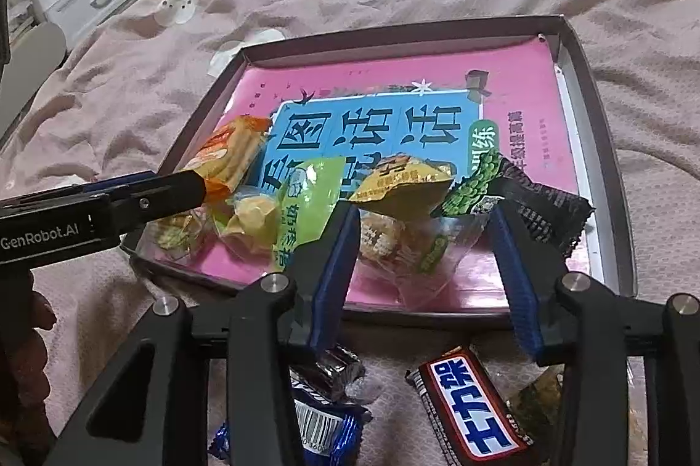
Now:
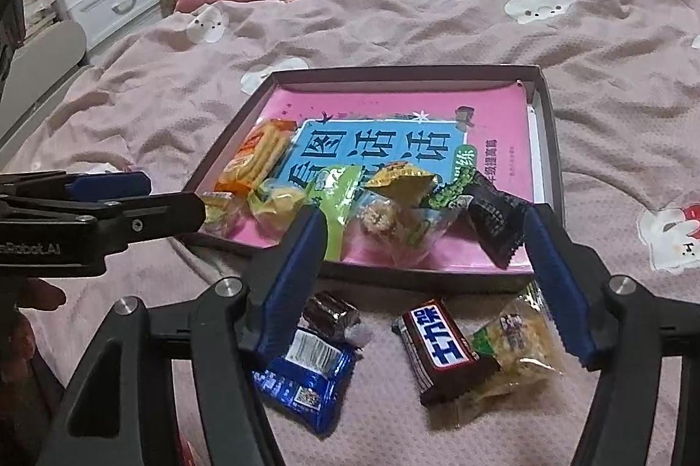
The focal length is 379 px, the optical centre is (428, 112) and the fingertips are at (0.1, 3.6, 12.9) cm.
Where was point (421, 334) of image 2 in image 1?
[448, 402]
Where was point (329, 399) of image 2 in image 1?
out of view
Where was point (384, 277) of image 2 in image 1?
[390, 320]
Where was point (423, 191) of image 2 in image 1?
[435, 200]
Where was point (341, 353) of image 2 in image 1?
[343, 420]
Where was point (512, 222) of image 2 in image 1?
[557, 228]
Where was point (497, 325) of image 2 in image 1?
[552, 384]
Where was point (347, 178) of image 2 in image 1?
[330, 176]
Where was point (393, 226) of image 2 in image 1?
[397, 249]
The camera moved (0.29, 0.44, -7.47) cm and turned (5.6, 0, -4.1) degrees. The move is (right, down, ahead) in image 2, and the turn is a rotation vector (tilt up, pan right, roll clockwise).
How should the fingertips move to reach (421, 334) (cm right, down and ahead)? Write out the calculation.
Match in image 1: (448, 402)
Lens distortion: too large to triangulate
Estimated depth ≈ 17.8 cm
Right of the camera ≈ -0.4 cm
Down from the camera ≈ 11.9 cm
Offset = (right, down, depth) − fingertips = (-0.4, 11.9, 17.8) − (0.1, 3.6, 12.9) = (-0.5, 8.3, 4.9) cm
Between the fingers? no
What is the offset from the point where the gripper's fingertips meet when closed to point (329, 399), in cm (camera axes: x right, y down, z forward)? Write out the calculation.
Match in image 1: out of view, so can't triangulate
Estimated depth ≈ 15.7 cm
Right of the camera ≈ -5.4 cm
Down from the camera ≈ 15.6 cm
Offset = (right, down, depth) − fingertips = (-5.4, 15.6, 15.7) − (0.1, 3.6, 12.9) = (-5.5, 12.0, 2.8) cm
Between the fingers? no
